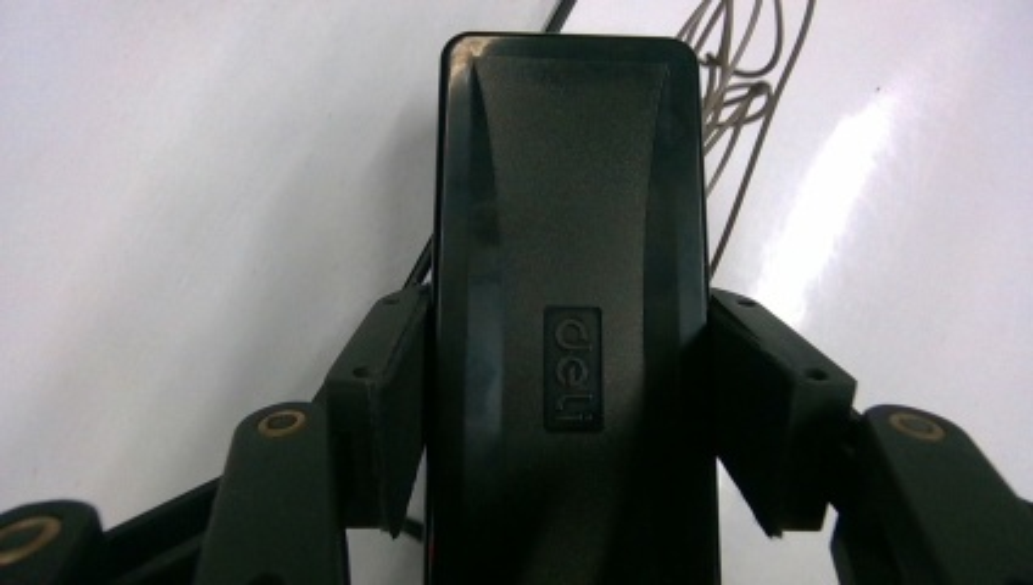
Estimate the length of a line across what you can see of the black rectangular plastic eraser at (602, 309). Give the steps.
True size ≈ 4.3 cm
Edges: (434, 309), (705, 309)
Apparent size = 705 - 434 = 271 px
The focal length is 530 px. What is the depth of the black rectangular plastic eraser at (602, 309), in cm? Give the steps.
Distance = focal length * true size / apparent size = 530 * 4.3 / 271 = 8.4 cm
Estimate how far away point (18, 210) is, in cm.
13.1
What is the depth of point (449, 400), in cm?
8.2
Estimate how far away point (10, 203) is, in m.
0.131
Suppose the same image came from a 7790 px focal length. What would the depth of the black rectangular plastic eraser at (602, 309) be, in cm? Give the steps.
Distance = focal length * true size / apparent size = 7790 * 4.3 / 271 = 123.6 cm
